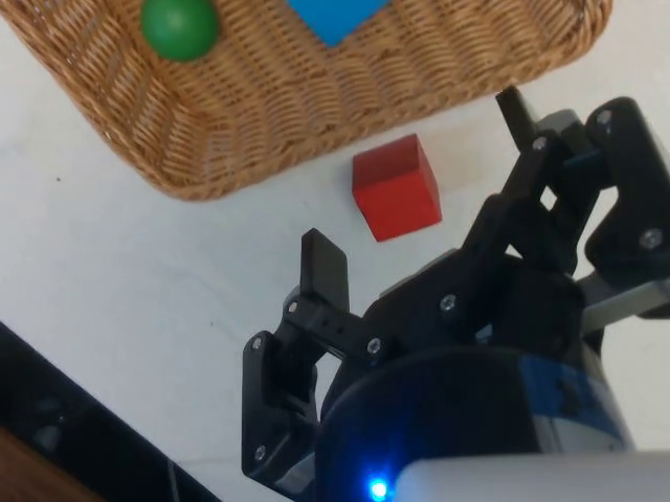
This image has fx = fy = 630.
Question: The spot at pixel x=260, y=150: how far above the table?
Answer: It's 1.8 inches up.

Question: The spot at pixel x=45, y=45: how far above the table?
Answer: Its height is 2.5 inches.

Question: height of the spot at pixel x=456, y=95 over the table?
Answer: Its height is 2.3 inches.

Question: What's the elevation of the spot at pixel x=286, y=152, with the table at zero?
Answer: Its height is 2.3 inches.

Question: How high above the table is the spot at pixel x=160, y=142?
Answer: Its height is 1.6 inches.

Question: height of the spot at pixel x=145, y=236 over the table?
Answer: It's 0.0 inches up.

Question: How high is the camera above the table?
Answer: The camera is at 15.8 inches.

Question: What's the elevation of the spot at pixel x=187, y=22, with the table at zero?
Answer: Its height is 2.0 inches.

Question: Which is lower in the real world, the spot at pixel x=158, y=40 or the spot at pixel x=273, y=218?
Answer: It's the spot at pixel x=273, y=218.

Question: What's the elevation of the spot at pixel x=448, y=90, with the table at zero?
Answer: It's 2.3 inches up.

